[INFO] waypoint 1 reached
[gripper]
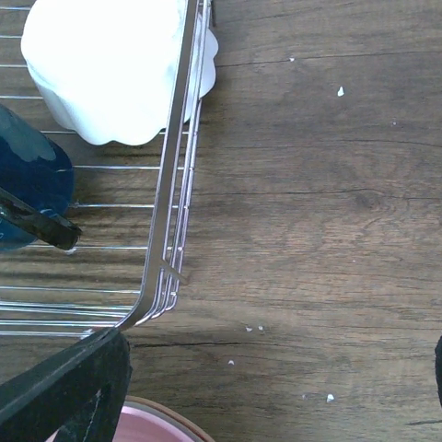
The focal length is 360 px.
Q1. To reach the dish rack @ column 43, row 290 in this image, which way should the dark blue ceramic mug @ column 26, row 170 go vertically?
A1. down

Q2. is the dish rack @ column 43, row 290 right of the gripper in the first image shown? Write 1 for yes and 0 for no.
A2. 0

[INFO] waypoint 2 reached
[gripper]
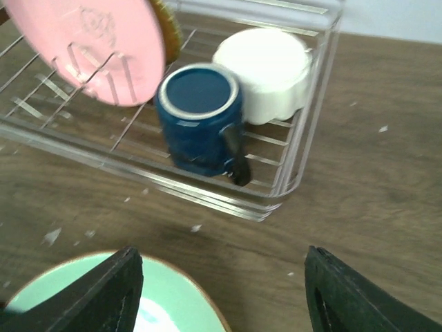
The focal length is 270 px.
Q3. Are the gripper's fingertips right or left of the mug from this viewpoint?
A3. right

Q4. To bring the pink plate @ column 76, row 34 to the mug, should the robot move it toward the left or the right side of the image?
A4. right

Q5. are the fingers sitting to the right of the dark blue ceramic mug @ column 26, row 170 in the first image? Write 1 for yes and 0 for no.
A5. 1

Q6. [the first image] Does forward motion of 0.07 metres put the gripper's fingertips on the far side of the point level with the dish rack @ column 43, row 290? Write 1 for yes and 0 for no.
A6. 0

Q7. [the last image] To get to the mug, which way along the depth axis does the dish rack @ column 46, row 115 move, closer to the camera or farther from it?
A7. closer

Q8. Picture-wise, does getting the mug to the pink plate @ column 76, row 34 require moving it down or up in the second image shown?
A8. up

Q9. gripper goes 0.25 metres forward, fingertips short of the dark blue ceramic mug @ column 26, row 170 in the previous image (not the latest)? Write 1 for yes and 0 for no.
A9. 0

